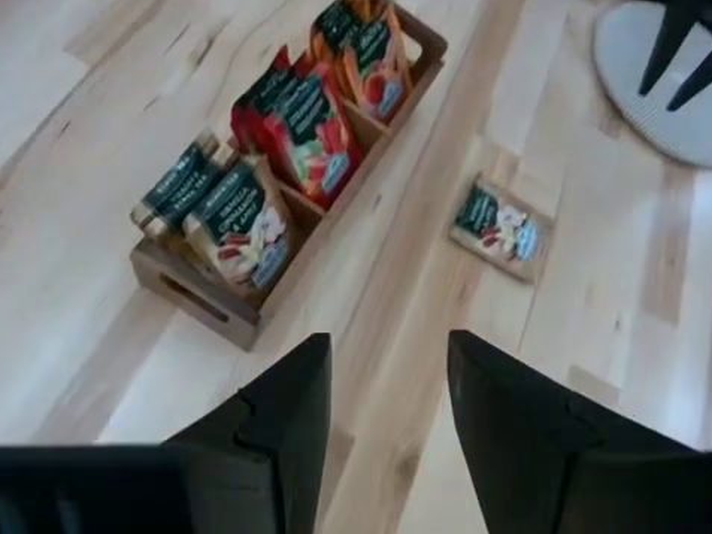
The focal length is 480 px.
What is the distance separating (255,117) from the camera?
10.44 inches

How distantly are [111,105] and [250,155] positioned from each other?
12.4 centimetres

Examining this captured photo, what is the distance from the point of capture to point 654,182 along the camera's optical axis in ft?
1.479

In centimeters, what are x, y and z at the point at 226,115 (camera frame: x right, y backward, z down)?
(-9.1, -33.9, -10.6)

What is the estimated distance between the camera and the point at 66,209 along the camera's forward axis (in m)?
0.286

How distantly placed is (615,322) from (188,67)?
1.235 ft

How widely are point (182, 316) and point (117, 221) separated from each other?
0.236ft

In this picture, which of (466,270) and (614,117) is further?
(614,117)

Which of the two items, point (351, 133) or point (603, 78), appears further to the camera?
point (603, 78)

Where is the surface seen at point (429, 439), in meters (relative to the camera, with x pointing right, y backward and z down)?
(0.046, -0.307, 0.110)

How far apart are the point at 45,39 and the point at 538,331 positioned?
1.301 ft

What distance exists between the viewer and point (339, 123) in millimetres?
307

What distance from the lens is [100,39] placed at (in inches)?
12.94

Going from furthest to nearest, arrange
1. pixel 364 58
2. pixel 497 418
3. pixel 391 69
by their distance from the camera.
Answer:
pixel 391 69 > pixel 364 58 > pixel 497 418

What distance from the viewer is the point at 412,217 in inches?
14.10

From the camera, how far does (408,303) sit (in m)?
0.334

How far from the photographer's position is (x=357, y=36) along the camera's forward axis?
310 millimetres

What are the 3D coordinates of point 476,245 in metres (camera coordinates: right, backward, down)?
(0.090, -0.363, -0.016)

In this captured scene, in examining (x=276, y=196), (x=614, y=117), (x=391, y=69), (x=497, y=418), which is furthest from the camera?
(x=614, y=117)

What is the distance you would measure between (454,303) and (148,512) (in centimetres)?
32.1

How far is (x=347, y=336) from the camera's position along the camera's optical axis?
0.313 meters

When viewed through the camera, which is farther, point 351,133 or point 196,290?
point 351,133

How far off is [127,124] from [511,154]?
0.295 m
